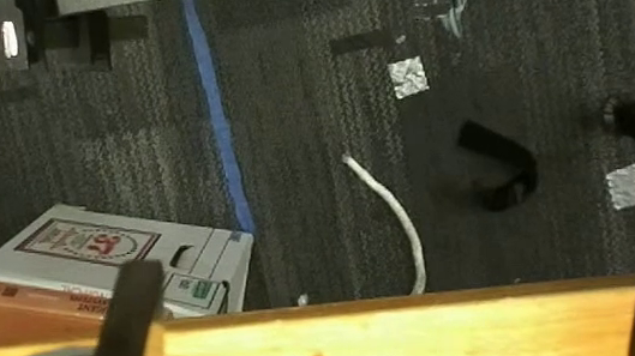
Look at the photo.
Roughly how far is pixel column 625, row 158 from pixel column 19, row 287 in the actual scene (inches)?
34.6 inches.
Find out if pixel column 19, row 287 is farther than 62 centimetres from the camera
Yes.
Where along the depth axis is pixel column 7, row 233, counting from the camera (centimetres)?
145.2 centimetres.
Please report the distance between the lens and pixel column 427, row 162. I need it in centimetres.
135.9 centimetres.
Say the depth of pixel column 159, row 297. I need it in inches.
5.6 inches.
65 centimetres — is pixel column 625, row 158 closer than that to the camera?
No.
